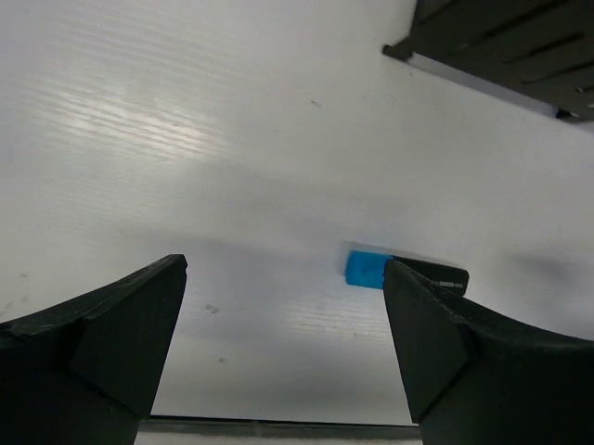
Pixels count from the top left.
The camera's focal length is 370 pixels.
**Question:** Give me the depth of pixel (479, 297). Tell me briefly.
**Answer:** By my estimate, pixel (479, 297) is 31.1 cm from the camera.

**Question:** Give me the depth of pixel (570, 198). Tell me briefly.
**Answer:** By my estimate, pixel (570, 198) is 32.1 cm from the camera.

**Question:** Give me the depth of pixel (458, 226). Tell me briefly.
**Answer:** By my estimate, pixel (458, 226) is 29.5 cm from the camera.

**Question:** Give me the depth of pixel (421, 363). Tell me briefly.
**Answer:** By my estimate, pixel (421, 363) is 10.2 cm from the camera.

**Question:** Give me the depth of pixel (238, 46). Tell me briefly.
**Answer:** By my estimate, pixel (238, 46) is 23.4 cm from the camera.

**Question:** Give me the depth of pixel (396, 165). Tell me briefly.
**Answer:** By my estimate, pixel (396, 165) is 27.4 cm from the camera.

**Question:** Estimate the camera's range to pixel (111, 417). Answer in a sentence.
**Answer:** From the viewpoint of this photo, pixel (111, 417) is 9.3 cm away.

